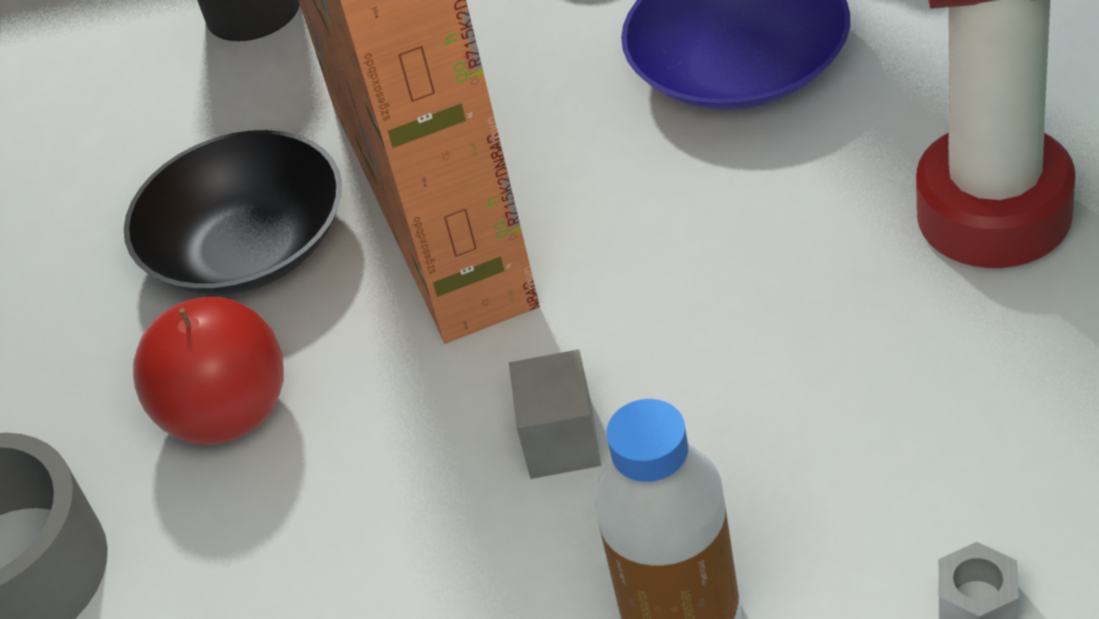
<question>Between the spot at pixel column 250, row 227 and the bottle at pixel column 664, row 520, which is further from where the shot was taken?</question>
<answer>The spot at pixel column 250, row 227.</answer>
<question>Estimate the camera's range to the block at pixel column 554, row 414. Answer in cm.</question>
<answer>83.5 centimetres.</answer>
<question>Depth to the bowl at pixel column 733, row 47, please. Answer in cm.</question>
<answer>103.9 centimetres.</answer>
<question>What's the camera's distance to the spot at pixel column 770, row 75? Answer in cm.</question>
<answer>101.8 centimetres.</answer>
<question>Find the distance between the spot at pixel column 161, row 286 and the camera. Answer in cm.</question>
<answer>98.8 centimetres.</answer>
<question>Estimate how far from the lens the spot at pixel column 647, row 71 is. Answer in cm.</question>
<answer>101.6 centimetres.</answer>
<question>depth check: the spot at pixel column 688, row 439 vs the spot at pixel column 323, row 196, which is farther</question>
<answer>The spot at pixel column 323, row 196.</answer>
